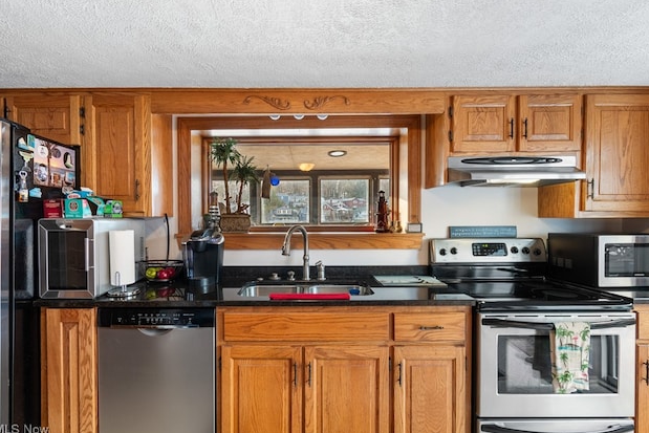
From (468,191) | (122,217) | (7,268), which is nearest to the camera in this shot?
(7,268)

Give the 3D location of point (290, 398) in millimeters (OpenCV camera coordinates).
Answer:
(-166, 907, 1790)

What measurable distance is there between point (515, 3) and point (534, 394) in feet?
5.64

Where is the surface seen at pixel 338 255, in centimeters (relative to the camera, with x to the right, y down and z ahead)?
(9, 26, 244)

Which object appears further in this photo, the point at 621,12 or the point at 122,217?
the point at 122,217

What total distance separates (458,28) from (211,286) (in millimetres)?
1776

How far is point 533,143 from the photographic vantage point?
2071 millimetres

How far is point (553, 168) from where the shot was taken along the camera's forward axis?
1969 mm

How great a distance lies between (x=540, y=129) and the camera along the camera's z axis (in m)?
2.08

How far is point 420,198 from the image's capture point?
2.45 metres

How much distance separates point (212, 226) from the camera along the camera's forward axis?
216cm

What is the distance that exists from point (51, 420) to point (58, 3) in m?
1.85

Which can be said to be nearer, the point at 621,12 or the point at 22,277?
the point at 621,12

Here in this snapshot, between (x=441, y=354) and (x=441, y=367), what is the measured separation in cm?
6

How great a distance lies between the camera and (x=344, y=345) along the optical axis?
1.79 metres

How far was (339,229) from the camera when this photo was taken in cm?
257

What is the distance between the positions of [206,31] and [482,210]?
1.96 meters

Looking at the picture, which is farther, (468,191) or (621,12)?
(468,191)

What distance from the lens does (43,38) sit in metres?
1.49

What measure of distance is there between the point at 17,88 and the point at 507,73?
2693 millimetres

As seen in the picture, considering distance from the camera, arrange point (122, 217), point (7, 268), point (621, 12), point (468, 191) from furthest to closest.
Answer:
1. point (468, 191)
2. point (122, 217)
3. point (7, 268)
4. point (621, 12)

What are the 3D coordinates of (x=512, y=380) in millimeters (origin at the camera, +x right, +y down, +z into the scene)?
(921, 803, 1763)

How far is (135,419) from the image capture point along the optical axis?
1.76m
